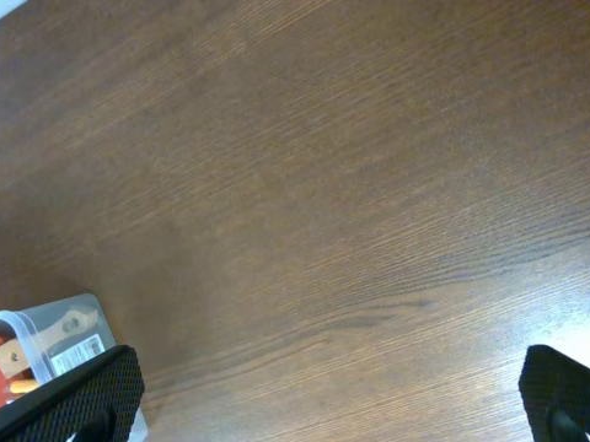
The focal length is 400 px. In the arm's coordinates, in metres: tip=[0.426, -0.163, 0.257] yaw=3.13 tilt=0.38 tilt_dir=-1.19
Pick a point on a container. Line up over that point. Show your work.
Container: at (60, 329)
Spot straight below the gripper: (372, 235)
Gap right in the picture ≈ -0.266 m
Gap up in the picture ≈ -0.081 m
Picture right, in the arm's axes = (cos(yaw), sin(yaw)) = (cos(3.13), sin(3.13)) = (-1.000, 0.012)
Picture up, in the arm's axes = (-sin(yaw), cos(yaw)) = (-0.012, -1.000)
Move = gap right × picture right + gap up × picture up = -0.266 × (-1.000, 0.012) + (-0.081) × (-0.012, -1.000) = (0.267, 0.078) m
New position = tip + move = (0.426, -0.163) + (0.267, 0.078) = (0.693, -0.085) m
Distance to move = √(0.267² + 0.078²) = 0.278 m
Lined up to begin with (within 0.02 m)? 0.278 ≥ 0.02, so no
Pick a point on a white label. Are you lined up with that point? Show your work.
White label: at (74, 354)
Spot straight below the gripper: (372, 235)
Gap right in the picture ≈ -0.258 m
Gap up in the picture ≈ -0.105 m
Picture right, in the arm's axes = (cos(yaw), sin(yaw)) = (cos(3.13), sin(3.13)) = (-1.000, 0.012)
Picture up, in the arm's axes = (-sin(yaw), cos(yaw)) = (-0.012, -1.000)
Move = gap right × picture right + gap up × picture up = -0.258 × (-1.000, 0.012) + (-0.105) × (-0.012, -1.000) = (0.259, 0.102) m
New position = tip + move = (0.426, -0.163) + (0.259, 0.102) = (0.685, -0.061) m
Distance to move = √(0.259² + 0.102²) = 0.278 m
Lined up (within 0.02 m)? 0.278 ≥ 0.02, so no
